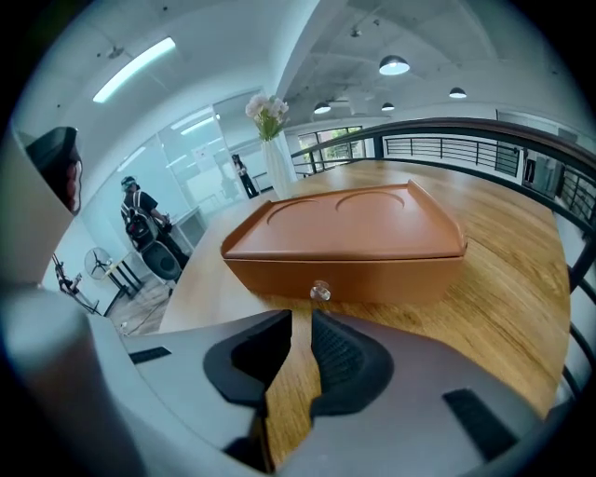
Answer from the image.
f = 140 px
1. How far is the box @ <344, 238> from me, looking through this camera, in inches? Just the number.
4.8
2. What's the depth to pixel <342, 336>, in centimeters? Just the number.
7.0
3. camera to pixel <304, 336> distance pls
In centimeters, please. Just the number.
12.5
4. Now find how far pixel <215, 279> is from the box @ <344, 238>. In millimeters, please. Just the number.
253
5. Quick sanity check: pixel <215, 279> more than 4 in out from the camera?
Yes.
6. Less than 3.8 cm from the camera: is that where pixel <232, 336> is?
No.
